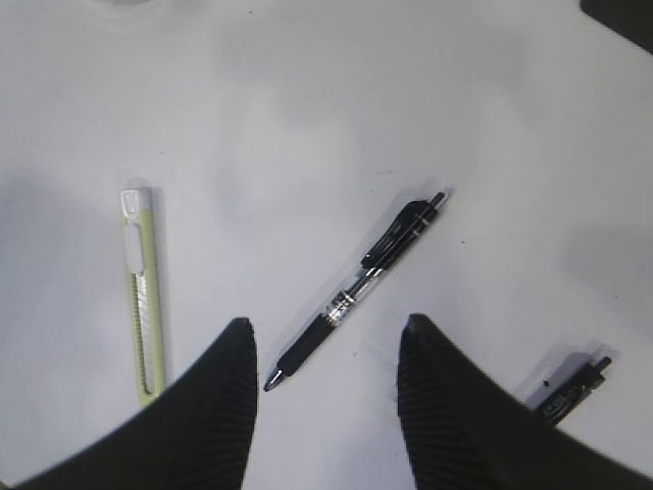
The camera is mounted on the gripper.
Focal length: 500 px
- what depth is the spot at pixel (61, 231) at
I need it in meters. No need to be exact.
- Approximately 0.30 meters.
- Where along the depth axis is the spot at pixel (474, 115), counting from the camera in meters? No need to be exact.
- Approximately 0.27 meters.
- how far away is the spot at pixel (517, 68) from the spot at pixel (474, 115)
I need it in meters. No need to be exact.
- Approximately 0.03 meters.
